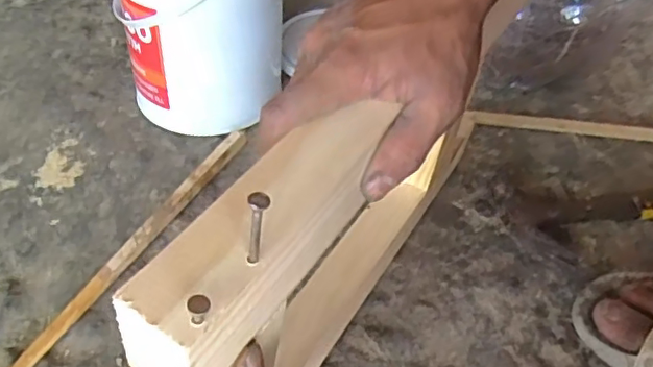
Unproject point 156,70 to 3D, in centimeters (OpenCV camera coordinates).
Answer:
(-17.8, -11.9, 61.4)

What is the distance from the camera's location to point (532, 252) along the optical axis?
0.585 m

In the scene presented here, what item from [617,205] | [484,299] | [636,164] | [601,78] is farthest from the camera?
[601,78]

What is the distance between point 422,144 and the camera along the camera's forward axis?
0.294 meters

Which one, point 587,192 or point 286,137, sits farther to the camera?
point 587,192

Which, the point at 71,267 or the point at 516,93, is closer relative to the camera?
the point at 71,267

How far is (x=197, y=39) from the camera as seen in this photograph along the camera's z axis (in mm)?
591

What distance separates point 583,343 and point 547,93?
337 mm

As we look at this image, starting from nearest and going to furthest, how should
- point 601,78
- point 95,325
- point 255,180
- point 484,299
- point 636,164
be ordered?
point 255,180 → point 95,325 → point 484,299 → point 636,164 → point 601,78

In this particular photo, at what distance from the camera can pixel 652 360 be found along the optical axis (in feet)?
1.601

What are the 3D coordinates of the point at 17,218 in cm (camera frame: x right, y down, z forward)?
(-29.8, 3.4, 56.1)

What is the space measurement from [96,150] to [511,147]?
45.4 cm

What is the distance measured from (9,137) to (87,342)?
0.287 metres

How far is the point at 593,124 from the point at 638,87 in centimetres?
13.1

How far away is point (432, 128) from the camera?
0.962ft

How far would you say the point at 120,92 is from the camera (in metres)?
0.710

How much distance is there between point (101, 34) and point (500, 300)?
59.1cm

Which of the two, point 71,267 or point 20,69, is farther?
point 20,69

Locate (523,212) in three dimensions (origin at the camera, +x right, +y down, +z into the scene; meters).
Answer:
(0.182, 0.025, 0.589)

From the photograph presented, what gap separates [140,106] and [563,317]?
477 millimetres

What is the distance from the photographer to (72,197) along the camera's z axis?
0.590 meters

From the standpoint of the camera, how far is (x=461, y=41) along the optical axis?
0.296 metres

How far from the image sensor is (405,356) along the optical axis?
508 mm
